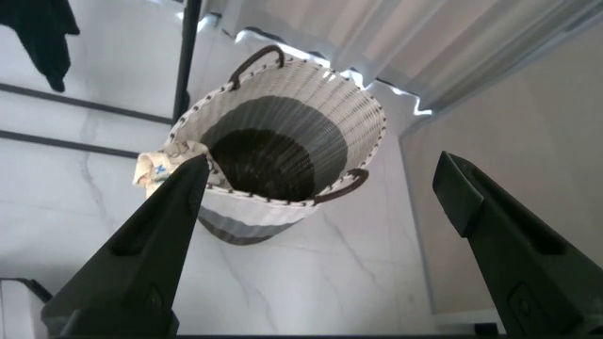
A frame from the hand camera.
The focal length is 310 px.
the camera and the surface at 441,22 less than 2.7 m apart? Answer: yes
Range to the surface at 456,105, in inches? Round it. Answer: around 48 in
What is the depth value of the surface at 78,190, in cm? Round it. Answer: around 80 cm
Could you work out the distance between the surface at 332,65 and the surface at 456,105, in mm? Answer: around 562 mm
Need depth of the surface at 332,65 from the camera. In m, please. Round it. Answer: around 1.40 m
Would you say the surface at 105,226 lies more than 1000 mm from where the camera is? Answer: no
